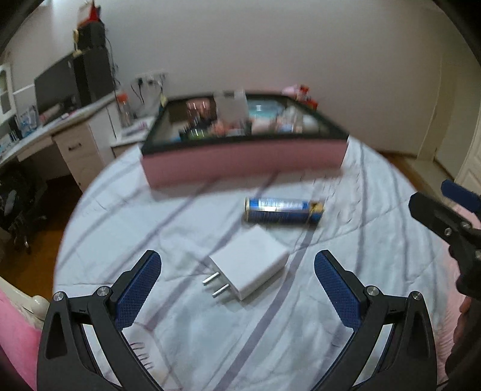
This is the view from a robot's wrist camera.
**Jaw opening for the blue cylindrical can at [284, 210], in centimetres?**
2.4 centimetres.

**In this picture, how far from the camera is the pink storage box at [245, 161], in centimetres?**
21.6 centimetres.

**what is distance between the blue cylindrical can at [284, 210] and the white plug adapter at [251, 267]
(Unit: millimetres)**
68 millimetres.

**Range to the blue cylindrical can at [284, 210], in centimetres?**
16.7 centimetres.

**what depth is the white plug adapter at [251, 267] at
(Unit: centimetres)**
12.2 centimetres.

